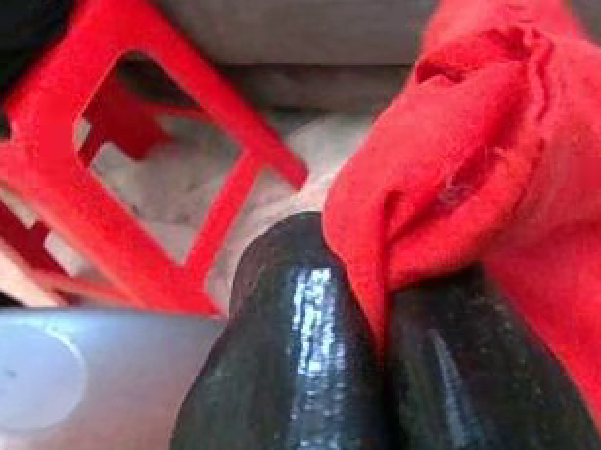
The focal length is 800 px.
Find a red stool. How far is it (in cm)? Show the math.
Position in the image: (71, 85)
Edge pixels: (16, 90), (221, 244)
Apparent size = √((221 − 16)² + (244 − 90)²) = 256 px
Physical size ≈ 30.4 cm
Distance from the camera = focal length × physical size ÷ apparent size = 800 × 30.4 ÷ 256 = 95.0 cm
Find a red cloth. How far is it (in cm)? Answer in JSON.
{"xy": [537, 155], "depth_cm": 7.1}
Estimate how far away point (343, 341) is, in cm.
6.2
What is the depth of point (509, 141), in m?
0.07
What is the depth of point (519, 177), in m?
0.07
